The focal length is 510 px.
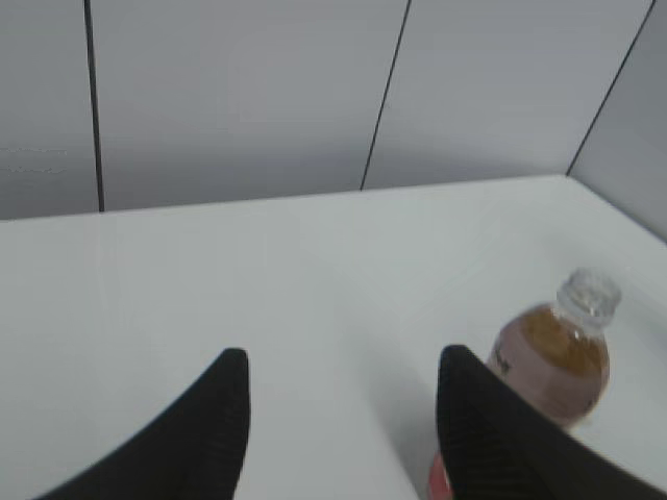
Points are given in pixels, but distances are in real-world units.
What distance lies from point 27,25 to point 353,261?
1.391ft

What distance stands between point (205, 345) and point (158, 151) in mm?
288

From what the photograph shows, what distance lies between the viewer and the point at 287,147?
71.9 centimetres

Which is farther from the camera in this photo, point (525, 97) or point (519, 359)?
point (525, 97)

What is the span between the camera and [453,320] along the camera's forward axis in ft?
1.862

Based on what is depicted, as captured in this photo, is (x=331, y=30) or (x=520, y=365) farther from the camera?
(x=331, y=30)

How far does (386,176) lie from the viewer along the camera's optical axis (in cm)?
83.6

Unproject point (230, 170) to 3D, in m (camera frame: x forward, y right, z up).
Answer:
(0.702, -0.141, 0.086)

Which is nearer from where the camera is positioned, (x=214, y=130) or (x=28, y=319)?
(x=28, y=319)

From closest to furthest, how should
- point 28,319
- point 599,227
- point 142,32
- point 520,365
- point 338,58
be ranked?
point 520,365, point 28,319, point 142,32, point 338,58, point 599,227

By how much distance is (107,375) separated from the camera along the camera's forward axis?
0.424 m

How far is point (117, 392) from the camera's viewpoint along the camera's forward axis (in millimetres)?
413

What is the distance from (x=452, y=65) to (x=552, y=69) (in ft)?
0.629

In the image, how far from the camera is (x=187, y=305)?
50.8 cm

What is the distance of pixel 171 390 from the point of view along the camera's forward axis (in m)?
0.425

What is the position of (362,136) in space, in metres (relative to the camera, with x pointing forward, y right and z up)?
(0.762, 0.042, 0.143)

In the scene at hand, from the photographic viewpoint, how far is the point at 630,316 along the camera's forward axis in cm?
64.7

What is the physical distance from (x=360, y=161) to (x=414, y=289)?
0.263 meters

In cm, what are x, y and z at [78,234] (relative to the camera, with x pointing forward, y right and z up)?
(56.9, -28.1, -0.2)

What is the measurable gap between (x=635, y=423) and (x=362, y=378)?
0.275 m

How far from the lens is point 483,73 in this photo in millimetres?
781

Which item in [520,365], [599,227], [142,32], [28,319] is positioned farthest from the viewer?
[599,227]

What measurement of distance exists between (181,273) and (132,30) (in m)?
0.266
